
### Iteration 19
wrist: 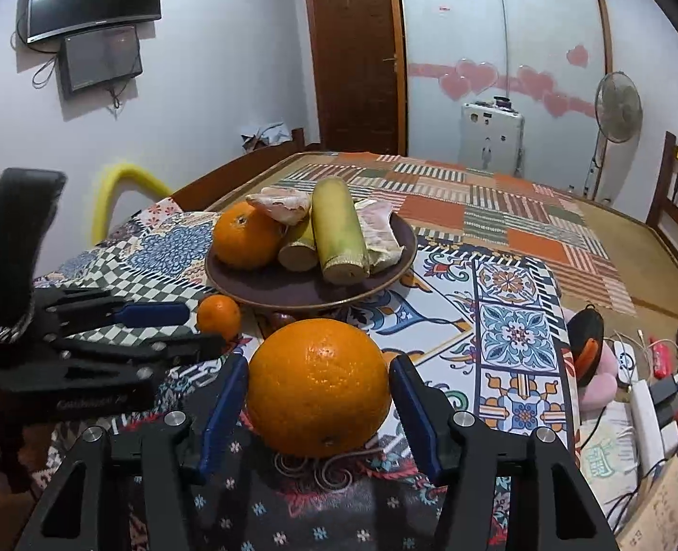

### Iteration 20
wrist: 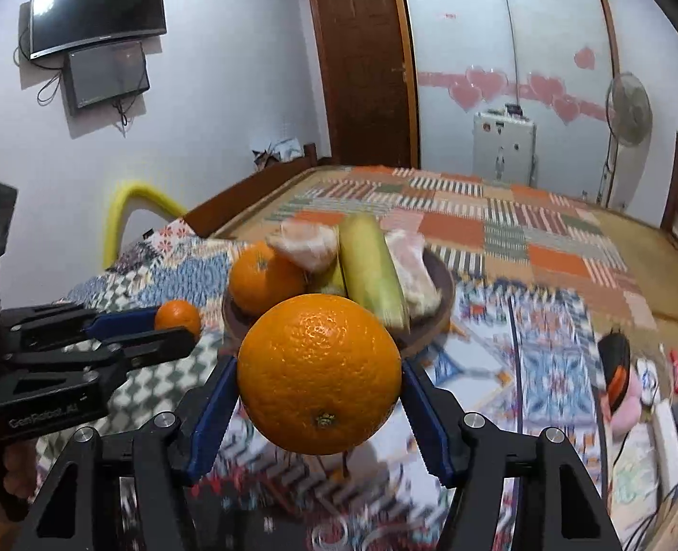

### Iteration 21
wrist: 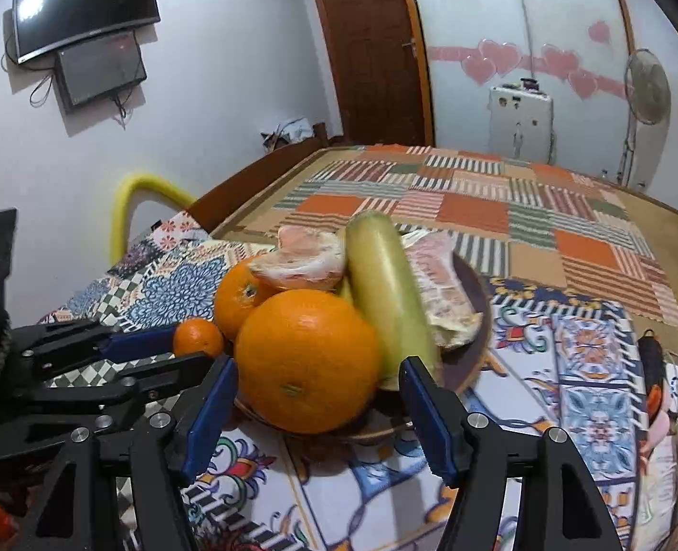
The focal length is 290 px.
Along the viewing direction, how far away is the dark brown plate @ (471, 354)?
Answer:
15.0 cm from the camera.
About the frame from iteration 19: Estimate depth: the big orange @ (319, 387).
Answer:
I'd estimate 10.0 cm.
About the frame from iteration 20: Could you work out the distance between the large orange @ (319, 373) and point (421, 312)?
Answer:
approx 12.7 cm
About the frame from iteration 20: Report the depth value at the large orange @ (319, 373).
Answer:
Somewhere near 8.8 cm.
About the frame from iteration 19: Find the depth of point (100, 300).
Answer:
I'd estimate 14.8 cm.
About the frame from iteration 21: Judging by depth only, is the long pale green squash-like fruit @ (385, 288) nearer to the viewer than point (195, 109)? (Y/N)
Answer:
Y.
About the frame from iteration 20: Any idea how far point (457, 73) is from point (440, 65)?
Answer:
I'd say 11.9 cm.
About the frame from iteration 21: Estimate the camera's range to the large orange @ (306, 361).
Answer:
Roughly 10.9 cm from the viewpoint.
